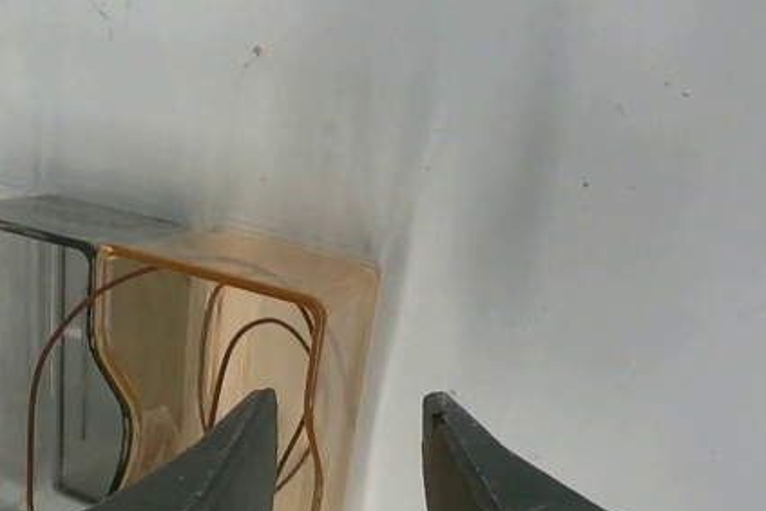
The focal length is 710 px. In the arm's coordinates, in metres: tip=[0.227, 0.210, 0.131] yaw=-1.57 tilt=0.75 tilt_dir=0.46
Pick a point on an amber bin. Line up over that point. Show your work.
Amber bin: pixel (267, 336)
Spot straight below the gripper: (478, 298)
Error right in the picture ≈ -0.085 m
Error up in the picture ≈ -0.021 m
Picture right, in the arm's axes = (cos(yaw), sin(yaw)) = (cos(-1.57), sin(-1.57)) = (0.001, -1.000)
Picture up, in the arm's axes = (-sin(yaw), cos(yaw)) = (1.000, 0.001)
Move = error right × picture right + error up × picture up = -0.085 × (0.001, -1.000) + (-0.021) × (1.000, 0.001) = (-0.021, 0.085) m
Target = tip + move = (0.227, 0.210) + (-0.021, 0.085) = (0.206, 0.295) m
Distance to move = √((-0.021)² + 0.085²) = 0.088 m
Lined up before the move (within 0.02 m)? 0.088 ≥ 0.02, so no
